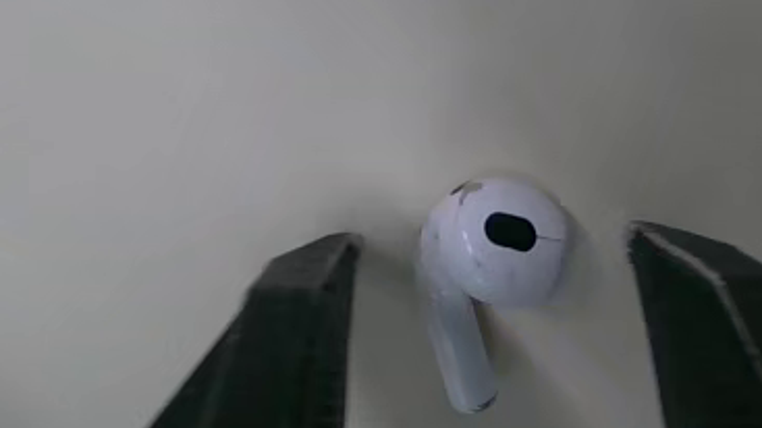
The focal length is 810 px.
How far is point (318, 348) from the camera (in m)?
0.072
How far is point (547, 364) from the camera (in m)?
0.103
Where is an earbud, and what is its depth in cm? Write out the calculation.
Location: (495, 239)
Opposite edges: (436, 354), (527, 185)
Apparent size = √((527 − 436)² + (354 − 185)²) = 192 px
Physical size ≈ 2.4 cm
Distance from the camera = focal length × physical size / apparent size = 810 × 2.4 / 192 = 10.1 cm
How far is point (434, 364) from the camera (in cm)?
10.3
